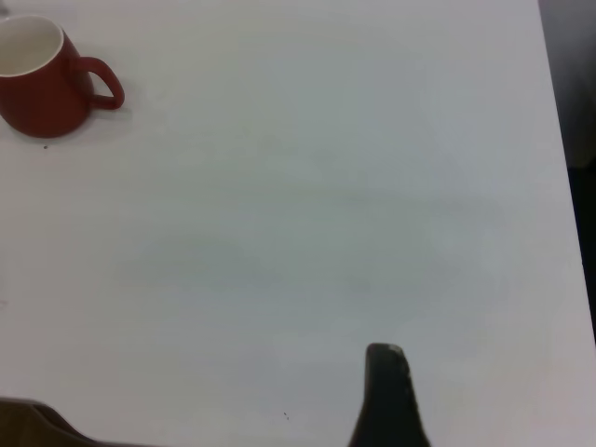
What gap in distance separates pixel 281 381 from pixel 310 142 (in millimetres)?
244

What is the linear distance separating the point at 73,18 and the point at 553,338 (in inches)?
23.91

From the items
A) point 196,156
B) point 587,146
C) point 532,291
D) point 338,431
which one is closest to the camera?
point 338,431

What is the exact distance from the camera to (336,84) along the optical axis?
24.31 inches

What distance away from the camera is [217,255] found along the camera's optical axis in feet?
1.695

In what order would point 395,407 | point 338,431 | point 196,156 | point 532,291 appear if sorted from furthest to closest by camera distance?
point 196,156 > point 532,291 > point 338,431 > point 395,407

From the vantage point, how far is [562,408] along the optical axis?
0.455 metres

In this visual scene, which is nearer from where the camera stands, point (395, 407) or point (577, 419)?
point (395, 407)

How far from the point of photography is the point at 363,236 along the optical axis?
1.731ft

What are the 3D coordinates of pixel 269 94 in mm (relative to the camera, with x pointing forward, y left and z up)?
(610, 25, 144)

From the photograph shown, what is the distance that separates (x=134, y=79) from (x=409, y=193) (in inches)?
12.53

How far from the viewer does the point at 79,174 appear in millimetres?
557

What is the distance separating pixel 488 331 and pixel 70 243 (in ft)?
1.241

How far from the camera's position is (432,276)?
50.9 cm

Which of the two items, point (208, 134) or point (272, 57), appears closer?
point (208, 134)

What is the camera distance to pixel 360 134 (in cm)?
58.5

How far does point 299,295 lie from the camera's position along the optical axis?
0.498 metres

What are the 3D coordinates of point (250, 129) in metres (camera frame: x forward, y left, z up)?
(0.586, 0.043, 0.102)

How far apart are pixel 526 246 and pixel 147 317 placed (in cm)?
34.6

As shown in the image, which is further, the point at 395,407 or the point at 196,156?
the point at 196,156

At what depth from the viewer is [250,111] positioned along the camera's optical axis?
0.598 meters

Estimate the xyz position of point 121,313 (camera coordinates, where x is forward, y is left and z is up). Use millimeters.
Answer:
(489, 147, -73)

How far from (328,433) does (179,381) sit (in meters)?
0.126
